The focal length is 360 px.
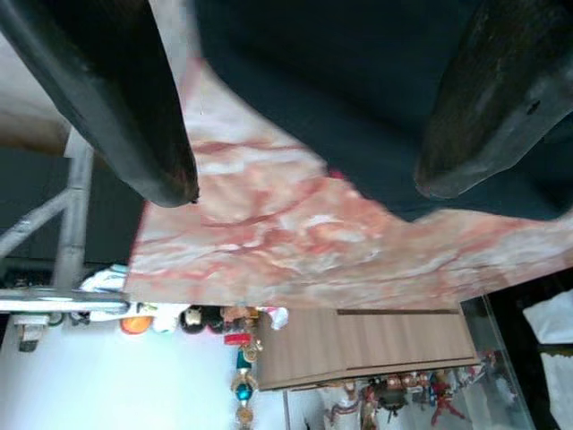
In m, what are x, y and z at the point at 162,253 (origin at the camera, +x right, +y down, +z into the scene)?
(-0.160, 0.039, 0.457)

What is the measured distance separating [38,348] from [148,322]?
0.332 metres

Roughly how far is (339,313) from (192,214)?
2.426ft

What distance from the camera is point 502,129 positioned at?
0.065m

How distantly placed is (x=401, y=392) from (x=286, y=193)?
3.251ft

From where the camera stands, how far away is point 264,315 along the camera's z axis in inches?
52.97

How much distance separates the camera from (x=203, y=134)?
0.267 meters

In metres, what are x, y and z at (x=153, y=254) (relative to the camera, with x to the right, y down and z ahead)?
(-0.172, 0.041, 0.458)

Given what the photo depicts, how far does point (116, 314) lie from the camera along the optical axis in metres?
1.120

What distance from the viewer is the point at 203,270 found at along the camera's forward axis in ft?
1.730

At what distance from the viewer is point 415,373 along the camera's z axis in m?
1.107

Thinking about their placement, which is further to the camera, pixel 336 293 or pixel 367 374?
pixel 367 374

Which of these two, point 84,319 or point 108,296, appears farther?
point 84,319

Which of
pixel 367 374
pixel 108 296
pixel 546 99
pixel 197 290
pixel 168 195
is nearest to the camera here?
pixel 546 99

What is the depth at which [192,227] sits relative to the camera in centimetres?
39.9

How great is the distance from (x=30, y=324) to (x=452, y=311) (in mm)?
1370

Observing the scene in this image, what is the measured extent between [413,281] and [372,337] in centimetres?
39.9

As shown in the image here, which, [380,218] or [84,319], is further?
[84,319]

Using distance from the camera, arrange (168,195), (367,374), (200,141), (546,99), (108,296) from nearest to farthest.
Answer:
(546,99) < (168,195) < (200,141) < (108,296) < (367,374)

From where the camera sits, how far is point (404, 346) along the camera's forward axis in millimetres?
1067

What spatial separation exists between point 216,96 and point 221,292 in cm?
46.2

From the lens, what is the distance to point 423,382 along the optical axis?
1.114 m

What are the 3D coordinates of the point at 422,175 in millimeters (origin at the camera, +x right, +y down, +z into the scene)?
(36, -13, 96)
